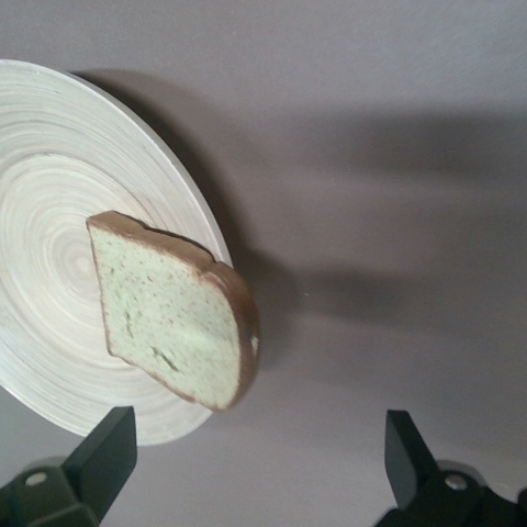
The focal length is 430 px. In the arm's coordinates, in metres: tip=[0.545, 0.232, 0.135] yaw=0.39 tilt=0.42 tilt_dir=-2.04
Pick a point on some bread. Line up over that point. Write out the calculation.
Bread: pixel (178, 310)
Where the gripper would land: (340, 279)
Offset right in the picture ≈ -0.093 m
Offset up in the picture ≈ -0.010 m
Picture right, in the arm's axes = (cos(yaw), sin(yaw)) = (cos(0.39), sin(0.39)) = (0.925, 0.380)
Picture up, in the arm's axes = (-sin(yaw), cos(yaw)) = (-0.380, 0.925)
Move = offset right × picture right + offset up × picture up = -0.093 × (0.925, 0.380) + (-0.010) × (-0.380, 0.925) = (-0.082, -0.045) m
New position = tip + move = (0.545, 0.232) + (-0.082, -0.045) = (0.463, 0.187) m
Length of the move = √((-0.082)² + (-0.045)²) = 0.094 m
Lined up to begin with (within 0.02 m)? 0.094 ≥ 0.02, so no
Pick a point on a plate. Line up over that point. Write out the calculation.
Plate: pixel (42, 153)
Where the gripper would land: (340, 279)
Offset right in the picture ≈ -0.212 m
Offset up in the picture ≈ 0.079 m
Picture right, in the arm's axes = (cos(yaw), sin(yaw)) = (cos(0.39), sin(0.39)) = (0.925, 0.380)
Picture up, in the arm's axes = (-sin(yaw), cos(yaw)) = (-0.380, 0.925)
Move = offset right × picture right + offset up × picture up = -0.212 × (0.925, 0.380) + 0.079 × (-0.380, 0.925) = (-0.226, -0.007) m
New position = tip + move = (0.545, 0.232) + (-0.226, -0.007) = (0.319, 0.225) m
Length of the move = √((-0.226)² + (-0.007)²) = 0.226 m
Lined up to begin with (within 0.02 m)? 0.226 ≥ 0.02, so no
